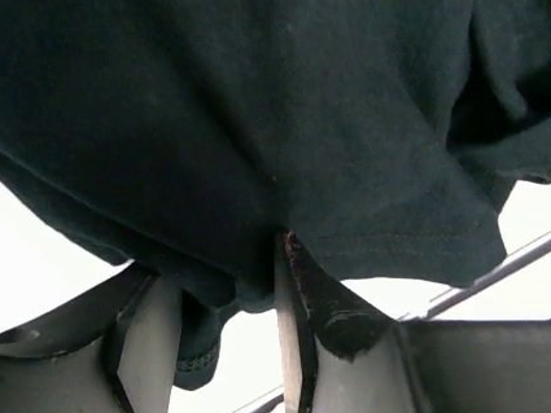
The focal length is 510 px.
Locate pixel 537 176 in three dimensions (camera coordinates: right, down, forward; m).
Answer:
(0.099, -0.011, 0.197)

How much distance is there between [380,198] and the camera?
0.161 metres

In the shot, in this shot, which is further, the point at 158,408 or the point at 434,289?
the point at 434,289

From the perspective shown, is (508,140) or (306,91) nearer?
(306,91)

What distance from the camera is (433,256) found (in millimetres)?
187

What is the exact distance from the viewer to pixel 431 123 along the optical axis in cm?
16.0

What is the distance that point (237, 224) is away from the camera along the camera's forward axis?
13.5 centimetres

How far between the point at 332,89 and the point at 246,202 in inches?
1.47

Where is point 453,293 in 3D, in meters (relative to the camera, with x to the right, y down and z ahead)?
(0.086, 0.042, 0.253)

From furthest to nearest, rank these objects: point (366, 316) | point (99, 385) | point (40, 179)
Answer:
point (40, 179) → point (366, 316) → point (99, 385)

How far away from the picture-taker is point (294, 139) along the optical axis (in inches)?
5.35

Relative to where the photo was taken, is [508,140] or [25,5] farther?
[508,140]

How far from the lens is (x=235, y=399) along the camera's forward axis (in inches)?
8.50

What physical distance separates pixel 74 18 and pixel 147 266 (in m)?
0.053

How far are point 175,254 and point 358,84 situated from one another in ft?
0.218

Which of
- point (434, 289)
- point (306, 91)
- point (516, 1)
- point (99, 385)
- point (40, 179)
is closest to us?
point (99, 385)

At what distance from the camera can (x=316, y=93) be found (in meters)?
0.133

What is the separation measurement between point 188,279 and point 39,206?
0.039 m

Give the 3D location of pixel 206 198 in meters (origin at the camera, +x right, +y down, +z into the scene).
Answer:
(-0.017, -0.002, 0.127)

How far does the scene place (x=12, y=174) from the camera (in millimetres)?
105

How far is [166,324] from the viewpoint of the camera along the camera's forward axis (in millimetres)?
107

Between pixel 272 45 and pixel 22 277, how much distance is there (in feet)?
0.278

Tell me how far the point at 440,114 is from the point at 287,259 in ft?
0.250
